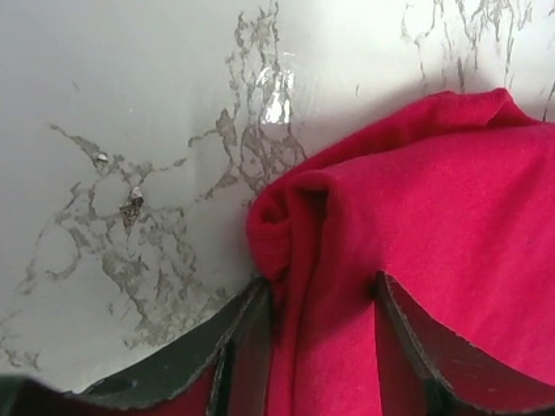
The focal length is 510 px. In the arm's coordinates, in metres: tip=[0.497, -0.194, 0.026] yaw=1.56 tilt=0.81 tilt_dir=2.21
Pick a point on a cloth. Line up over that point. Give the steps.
Cloth: pixel (499, 213)
Going straight down, the gripper lands at: (320, 287)
Offset right in the image ≈ 0.081 m
Offset up in the image ≈ 0.004 m
Image right, in the arm's axes = (cos(yaw), sin(yaw)) = (cos(1.56), sin(1.56)) = (0.011, 1.000)
Image up, in the arm's axes = (-sin(yaw), cos(yaw)) = (-1.000, 0.011)
Move = offset right × image right + offset up × image up = 0.081 × (0.011, 1.000) + 0.004 × (-1.000, 0.011) = (-0.003, 0.081) m
Goal = tip + move = (0.497, -0.194) + (-0.003, 0.081) = (0.494, -0.113) m
Length of the move = √((-0.003)² + 0.081²) = 0.081 m
Lined up before moving (within 0.02 m)? 0.081 ≥ 0.02, so no
